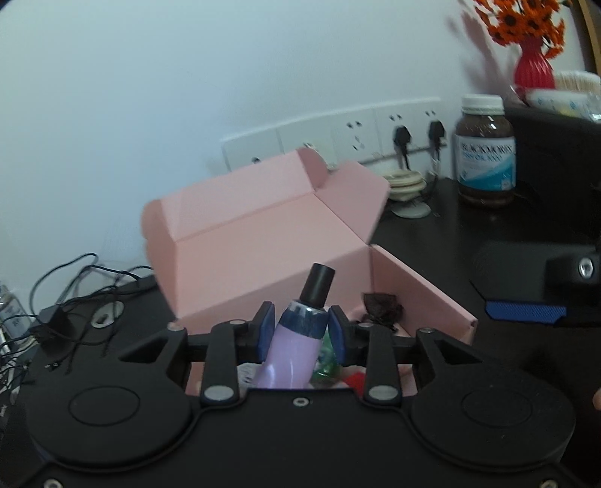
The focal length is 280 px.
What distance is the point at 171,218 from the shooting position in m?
0.282

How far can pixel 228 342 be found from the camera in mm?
85

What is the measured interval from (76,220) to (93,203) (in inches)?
1.95

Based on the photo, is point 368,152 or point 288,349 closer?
point 288,349

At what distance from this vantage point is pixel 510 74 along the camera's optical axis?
47.4 centimetres

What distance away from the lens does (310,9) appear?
0.341 m

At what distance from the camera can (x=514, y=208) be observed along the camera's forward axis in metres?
0.335

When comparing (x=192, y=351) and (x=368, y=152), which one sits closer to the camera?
(x=192, y=351)

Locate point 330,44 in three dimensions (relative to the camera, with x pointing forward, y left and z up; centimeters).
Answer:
(37.4, -4.8, 32.9)

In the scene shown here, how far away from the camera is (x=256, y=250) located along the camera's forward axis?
0.248 meters

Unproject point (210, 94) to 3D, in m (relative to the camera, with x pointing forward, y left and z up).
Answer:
(0.362, 0.136, 0.226)

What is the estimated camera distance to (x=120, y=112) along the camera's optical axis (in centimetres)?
32.9

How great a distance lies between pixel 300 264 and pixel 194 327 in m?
0.098

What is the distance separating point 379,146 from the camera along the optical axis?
0.456 metres

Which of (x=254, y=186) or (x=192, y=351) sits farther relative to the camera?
(x=254, y=186)

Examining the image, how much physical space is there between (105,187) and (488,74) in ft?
2.702

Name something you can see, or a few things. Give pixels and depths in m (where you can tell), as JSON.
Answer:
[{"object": "open pink cardboard box", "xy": [263, 240], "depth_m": 0.257}, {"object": "black screw cap", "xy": [317, 285], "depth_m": 0.140}, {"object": "green crinkled wrapper", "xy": [325, 360]}]

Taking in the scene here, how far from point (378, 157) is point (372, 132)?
4.6cm
